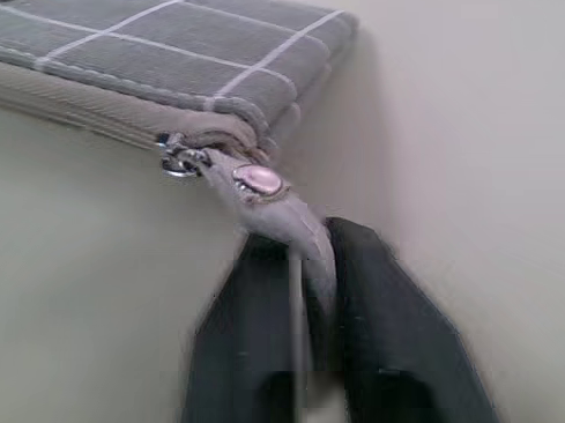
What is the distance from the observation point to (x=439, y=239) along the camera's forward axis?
0.12 m

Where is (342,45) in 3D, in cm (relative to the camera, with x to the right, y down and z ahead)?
(2.2, -6.0, 16.4)

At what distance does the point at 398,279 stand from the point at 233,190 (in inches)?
1.16

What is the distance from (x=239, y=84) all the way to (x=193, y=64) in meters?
0.02

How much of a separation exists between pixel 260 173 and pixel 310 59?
0.07 metres

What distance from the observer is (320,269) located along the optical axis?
0.07 m

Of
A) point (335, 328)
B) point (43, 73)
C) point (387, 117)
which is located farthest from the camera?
point (387, 117)

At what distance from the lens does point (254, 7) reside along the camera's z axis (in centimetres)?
15.8

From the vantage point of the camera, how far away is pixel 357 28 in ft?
0.60

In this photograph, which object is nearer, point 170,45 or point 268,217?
point 268,217

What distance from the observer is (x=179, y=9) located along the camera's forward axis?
149mm

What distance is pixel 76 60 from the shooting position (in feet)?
0.37

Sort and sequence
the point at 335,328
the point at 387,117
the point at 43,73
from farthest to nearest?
the point at 387,117, the point at 43,73, the point at 335,328

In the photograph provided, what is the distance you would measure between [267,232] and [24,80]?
82 millimetres

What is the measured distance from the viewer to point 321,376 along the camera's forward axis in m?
0.07

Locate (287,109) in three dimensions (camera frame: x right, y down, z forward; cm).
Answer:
(0.1, -2.6, 11.7)

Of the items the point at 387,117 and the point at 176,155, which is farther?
the point at 387,117

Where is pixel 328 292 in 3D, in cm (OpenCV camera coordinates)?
(0.7, 1.2, 7.0)

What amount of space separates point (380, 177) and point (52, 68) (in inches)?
3.72

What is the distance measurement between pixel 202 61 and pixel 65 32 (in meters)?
0.04

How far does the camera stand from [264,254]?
6.9 cm

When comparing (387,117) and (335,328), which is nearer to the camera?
(335,328)

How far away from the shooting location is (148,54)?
4.69 inches
